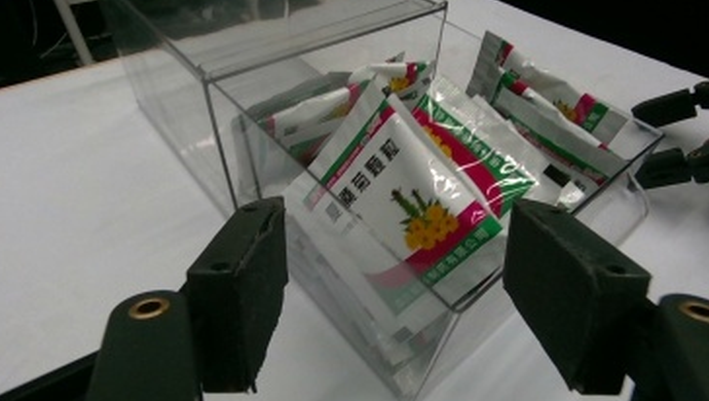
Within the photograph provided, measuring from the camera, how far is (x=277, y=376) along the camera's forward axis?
203 mm

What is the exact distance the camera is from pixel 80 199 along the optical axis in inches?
10.98

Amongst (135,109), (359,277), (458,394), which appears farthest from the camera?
(135,109)

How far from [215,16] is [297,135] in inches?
7.81

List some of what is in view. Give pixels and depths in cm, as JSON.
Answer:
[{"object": "box", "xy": [460, 209], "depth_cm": 14.6}]

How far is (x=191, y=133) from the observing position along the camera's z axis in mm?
240

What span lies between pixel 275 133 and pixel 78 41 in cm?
168.6

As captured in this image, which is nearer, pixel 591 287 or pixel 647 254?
pixel 591 287

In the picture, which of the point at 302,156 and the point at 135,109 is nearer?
the point at 302,156

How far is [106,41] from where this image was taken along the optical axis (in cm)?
174.9

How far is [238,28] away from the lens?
0.366 meters

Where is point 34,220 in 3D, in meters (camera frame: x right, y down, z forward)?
(-0.202, 0.013, 0.265)

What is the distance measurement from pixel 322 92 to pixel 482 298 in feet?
0.461

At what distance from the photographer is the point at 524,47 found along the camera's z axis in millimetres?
464

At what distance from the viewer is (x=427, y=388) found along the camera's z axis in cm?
18.5

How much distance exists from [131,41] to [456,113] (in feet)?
0.703

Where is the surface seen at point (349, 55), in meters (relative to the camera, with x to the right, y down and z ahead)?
(-0.003, -0.078, 0.228)

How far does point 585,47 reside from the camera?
1.534ft
